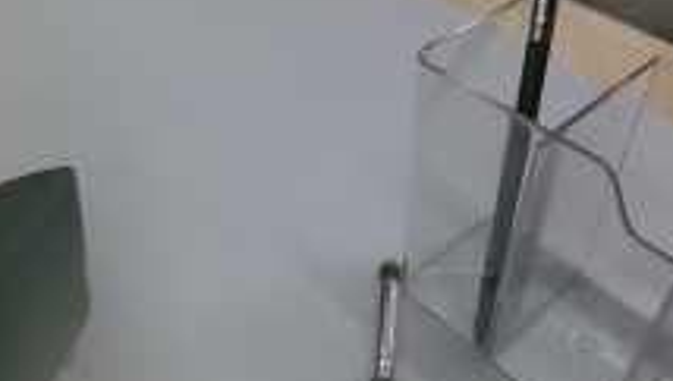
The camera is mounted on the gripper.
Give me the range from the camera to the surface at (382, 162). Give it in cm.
roughly 30.4 cm

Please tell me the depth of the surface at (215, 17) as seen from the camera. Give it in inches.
roughly 15.5 in

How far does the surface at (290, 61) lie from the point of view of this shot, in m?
roughly 0.362 m

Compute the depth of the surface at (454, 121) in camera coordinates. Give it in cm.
roughly 18.6 cm

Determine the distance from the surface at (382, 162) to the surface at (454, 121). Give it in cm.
roughly 12.0 cm

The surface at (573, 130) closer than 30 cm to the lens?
yes

